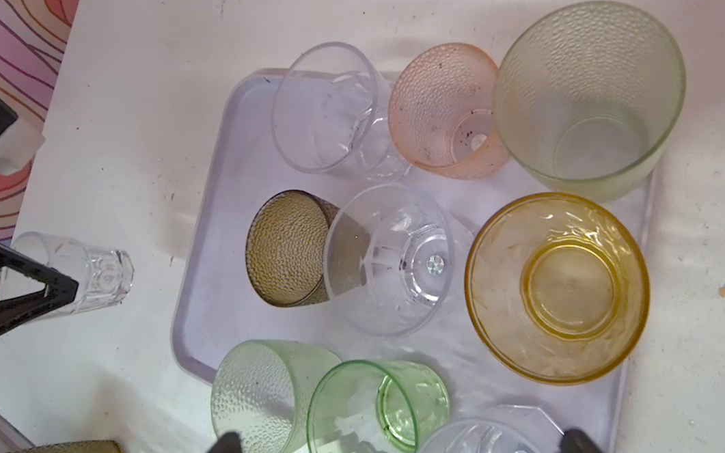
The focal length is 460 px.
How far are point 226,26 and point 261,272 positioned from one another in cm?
30.4

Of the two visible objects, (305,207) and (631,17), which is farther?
(305,207)

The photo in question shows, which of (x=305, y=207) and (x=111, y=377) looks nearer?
(x=305, y=207)

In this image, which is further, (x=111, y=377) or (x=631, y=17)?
(x=111, y=377)

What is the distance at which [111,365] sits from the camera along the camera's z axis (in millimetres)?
518

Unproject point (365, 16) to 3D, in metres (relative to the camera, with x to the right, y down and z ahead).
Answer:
(0.004, -0.177, 0.403)

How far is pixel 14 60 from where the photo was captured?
0.67 metres

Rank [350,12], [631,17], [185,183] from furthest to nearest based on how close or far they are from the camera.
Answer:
[185,183] > [350,12] > [631,17]

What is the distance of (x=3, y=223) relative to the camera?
0.69m

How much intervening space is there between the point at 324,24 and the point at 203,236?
22.6 centimetres

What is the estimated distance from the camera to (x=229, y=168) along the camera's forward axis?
0.46 m

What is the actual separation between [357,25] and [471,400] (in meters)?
0.30

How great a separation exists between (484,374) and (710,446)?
5.02 inches

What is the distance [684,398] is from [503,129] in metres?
0.18

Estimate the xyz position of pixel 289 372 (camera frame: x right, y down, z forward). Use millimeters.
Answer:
(-45, 85, 299)

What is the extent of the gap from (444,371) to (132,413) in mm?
339

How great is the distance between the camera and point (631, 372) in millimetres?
269

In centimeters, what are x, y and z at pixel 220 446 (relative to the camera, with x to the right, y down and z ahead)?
(-2.7, 3.9, 9.3)

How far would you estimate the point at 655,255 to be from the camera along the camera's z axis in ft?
0.88

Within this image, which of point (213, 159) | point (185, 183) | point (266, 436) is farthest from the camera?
point (185, 183)

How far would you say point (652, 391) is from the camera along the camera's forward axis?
262mm

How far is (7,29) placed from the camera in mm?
658

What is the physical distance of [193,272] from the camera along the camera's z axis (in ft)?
1.53
